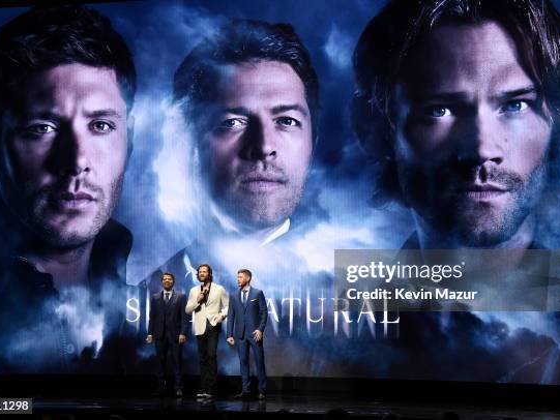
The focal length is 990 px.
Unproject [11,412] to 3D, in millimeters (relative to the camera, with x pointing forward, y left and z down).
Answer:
(8447, 2300, 1736)

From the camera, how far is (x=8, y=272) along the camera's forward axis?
1146 centimetres

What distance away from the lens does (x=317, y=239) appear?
35.1ft

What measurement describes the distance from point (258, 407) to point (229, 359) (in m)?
2.01

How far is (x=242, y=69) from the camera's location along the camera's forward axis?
11.0m

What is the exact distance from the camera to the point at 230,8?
36.4 ft

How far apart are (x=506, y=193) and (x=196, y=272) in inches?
136

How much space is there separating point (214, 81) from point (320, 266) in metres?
2.38

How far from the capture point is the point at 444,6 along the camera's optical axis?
10395 mm

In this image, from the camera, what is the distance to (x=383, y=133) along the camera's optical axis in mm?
10526

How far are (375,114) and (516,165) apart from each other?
62.6 inches

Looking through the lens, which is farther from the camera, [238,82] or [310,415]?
[238,82]

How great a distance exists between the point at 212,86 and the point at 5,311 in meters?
3.55

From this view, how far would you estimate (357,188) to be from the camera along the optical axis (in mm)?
10549

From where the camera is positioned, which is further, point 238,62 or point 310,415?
point 238,62

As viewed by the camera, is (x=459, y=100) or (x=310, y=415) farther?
(x=459, y=100)

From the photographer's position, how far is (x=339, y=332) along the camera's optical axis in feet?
34.7

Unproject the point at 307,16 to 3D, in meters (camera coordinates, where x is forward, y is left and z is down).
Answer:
(10.84, -0.31, -2.13)

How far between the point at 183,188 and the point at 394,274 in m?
2.55

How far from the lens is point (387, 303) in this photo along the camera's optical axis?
34.3ft

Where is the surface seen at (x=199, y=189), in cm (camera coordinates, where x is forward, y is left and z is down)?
(1102, 90, -23)
